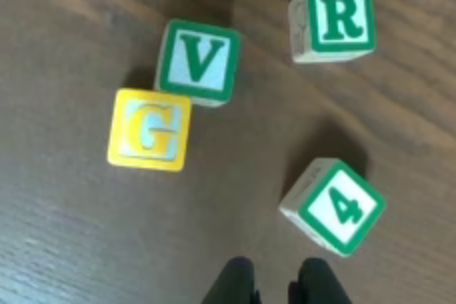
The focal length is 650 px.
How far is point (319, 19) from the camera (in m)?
0.28
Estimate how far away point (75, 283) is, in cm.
27.4
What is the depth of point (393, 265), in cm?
30.9
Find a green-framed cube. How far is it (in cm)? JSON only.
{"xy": [197, 67], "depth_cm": 26.7}
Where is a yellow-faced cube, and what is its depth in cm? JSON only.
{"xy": [153, 115], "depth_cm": 26.1}
